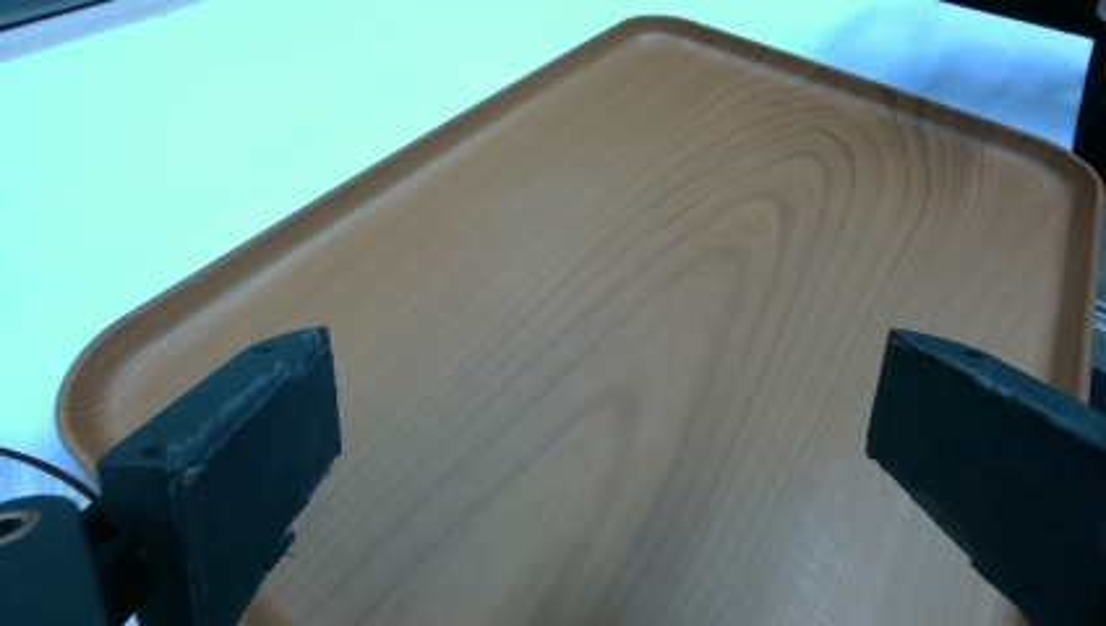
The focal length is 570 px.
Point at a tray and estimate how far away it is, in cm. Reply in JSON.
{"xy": [627, 340], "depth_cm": 20.3}
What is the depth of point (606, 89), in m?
0.319
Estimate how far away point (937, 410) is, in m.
0.080
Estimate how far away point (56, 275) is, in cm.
21.5
